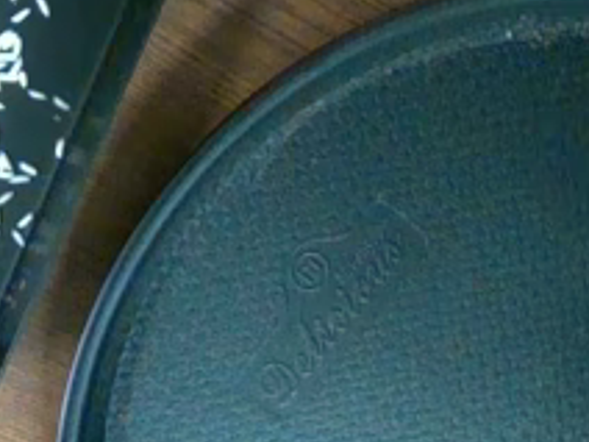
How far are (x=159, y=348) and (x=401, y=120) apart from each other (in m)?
0.115

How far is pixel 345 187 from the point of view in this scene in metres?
0.316

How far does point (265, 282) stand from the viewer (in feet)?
1.042

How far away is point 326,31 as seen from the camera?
31.0 cm

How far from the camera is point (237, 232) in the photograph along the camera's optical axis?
0.312 metres

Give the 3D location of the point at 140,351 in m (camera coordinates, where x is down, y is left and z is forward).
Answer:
(0.046, 0.055, 0.315)

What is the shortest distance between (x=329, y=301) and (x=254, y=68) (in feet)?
0.280

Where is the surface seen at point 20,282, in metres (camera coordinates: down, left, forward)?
(0.021, 0.093, 0.301)

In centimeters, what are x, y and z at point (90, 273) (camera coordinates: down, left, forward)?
(1.9, 7.1, 30.9)

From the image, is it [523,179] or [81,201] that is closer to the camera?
[81,201]

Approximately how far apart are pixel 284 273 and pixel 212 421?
60 millimetres

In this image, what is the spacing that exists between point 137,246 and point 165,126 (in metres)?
0.042

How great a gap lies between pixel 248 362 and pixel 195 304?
0.029 metres

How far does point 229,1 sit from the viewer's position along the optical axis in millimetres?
302

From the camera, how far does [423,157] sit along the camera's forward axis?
319 mm

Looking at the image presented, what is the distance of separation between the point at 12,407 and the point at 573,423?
0.696ft

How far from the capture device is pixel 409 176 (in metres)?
0.319

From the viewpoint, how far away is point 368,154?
31.6cm

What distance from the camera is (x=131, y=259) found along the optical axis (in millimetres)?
292
